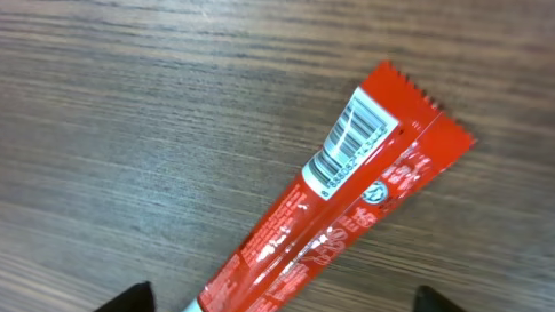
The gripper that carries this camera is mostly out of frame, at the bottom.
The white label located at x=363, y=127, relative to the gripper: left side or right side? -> Right
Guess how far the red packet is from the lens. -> Approx. 11.0 cm
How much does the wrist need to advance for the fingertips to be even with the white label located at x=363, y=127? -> Approx. 3.4 cm
